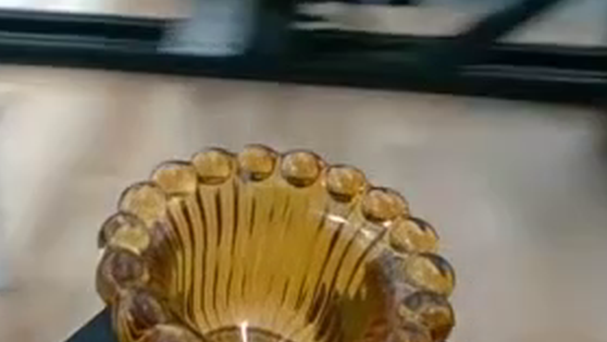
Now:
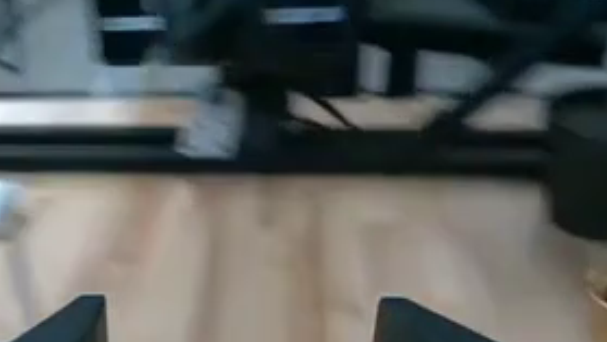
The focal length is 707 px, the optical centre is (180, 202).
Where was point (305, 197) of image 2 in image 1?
[320, 110]
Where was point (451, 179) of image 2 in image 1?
[487, 100]
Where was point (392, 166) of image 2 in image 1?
[422, 80]
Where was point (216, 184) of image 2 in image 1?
[215, 89]
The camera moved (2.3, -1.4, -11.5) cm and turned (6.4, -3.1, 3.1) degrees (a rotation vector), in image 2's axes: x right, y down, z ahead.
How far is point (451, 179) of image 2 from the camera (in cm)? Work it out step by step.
In image 1: (487, 100)
Lens distortion: small
With the camera's turn undone = (487, 100) rotated by (-6.4, 3.1, -3.1) degrees = (526, 160)
Shift in x = 526 - 451 = 75 px
Pixels from centre = 526 - 180 = 346 px
Depth = (focal length · move right - pixels from centre · move ahead) / shift = (707 · 2.3 - 346 · (-11.5)) / 75 = (1626.1 - (-3979)) / 75 = 5605.1 / 75 = 74.7 cm
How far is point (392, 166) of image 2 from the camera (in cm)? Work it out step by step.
In image 1: (422, 80)
Lens distortion: small
With the camera's turn undone = (422, 80) rotated by (-6.4, 3.1, -3.1) degrees = (457, 145)
Shift in x = 457 - 392 = 65 px
Pixels from centre = 457 - 180 = 277 px
Depth = (focal length · move right - pixels from centre · move ahead) / shift = (707 · 2.3 - 277 · (-11.5)) / 65 = (1626.1 - (-3185.5)) / 65 = 4811.6 / 65 = 74.0 cm
